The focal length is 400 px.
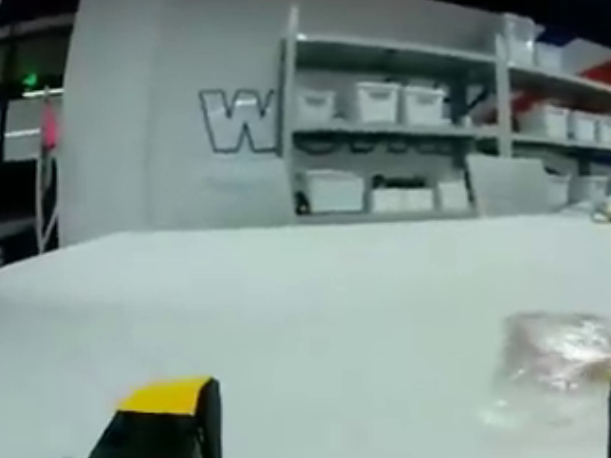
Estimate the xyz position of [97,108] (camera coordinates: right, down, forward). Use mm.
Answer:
(-1527, -794, 2481)

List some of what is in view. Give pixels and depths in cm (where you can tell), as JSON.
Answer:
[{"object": "white table", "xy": [272, 360], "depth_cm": 24.8}, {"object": "clear resealable bag", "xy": [557, 359]}]

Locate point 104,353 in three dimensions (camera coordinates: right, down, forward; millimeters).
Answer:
(-148, 86, 251)

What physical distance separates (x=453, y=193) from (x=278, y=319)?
2.75 metres

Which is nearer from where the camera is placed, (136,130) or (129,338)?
(129,338)

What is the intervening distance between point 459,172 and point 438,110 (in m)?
0.89

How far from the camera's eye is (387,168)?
309.0cm

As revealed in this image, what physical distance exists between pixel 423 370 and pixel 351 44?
250.3cm

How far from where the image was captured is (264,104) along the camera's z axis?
2887 mm

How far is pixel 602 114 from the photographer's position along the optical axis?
3.53m

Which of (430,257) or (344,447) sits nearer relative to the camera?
(344,447)

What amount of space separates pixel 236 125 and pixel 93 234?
1296 mm

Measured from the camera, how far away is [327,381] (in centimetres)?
21.4

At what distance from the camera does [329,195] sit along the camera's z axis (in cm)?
260.8

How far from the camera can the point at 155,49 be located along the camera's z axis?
2.56m

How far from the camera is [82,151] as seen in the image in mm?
2471

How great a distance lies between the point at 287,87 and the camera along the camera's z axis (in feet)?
7.41

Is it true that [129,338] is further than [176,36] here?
No
